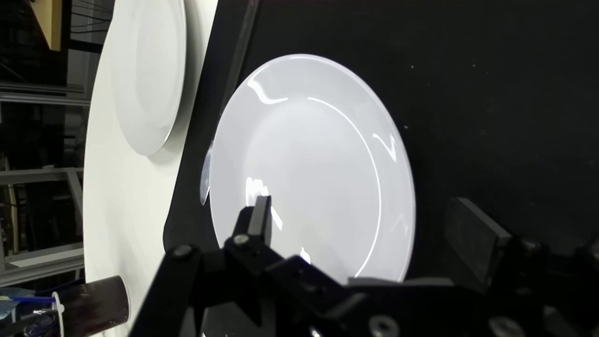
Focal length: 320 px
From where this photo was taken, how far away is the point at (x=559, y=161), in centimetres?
Around 12.8 centimetres
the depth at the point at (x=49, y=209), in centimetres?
Around 220.0 centimetres
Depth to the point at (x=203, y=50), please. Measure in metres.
Around 0.322 metres
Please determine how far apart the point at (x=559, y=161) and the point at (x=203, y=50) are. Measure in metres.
Around 0.300 metres
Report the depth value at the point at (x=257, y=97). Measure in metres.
Around 0.245 metres
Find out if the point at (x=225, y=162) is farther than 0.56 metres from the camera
Nope
